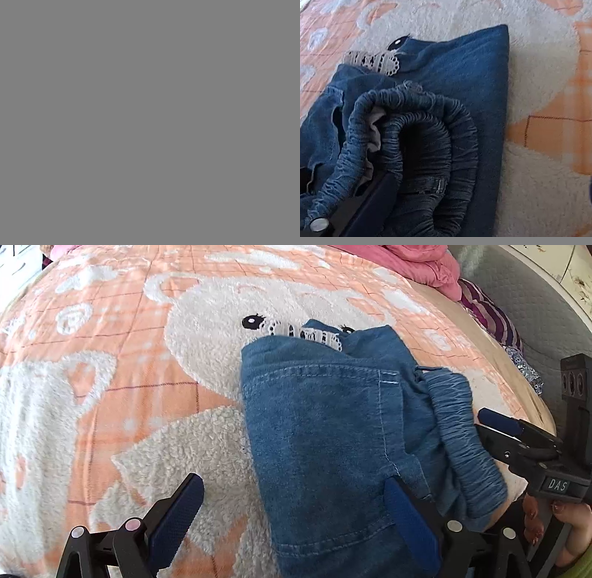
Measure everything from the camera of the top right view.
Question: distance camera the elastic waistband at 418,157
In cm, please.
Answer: 14.0

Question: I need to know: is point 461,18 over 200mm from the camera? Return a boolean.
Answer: True

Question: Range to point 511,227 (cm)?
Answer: 12.6

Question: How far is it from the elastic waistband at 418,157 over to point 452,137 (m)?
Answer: 0.023

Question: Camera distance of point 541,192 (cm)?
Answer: 13.2

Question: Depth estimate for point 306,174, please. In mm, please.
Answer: 154

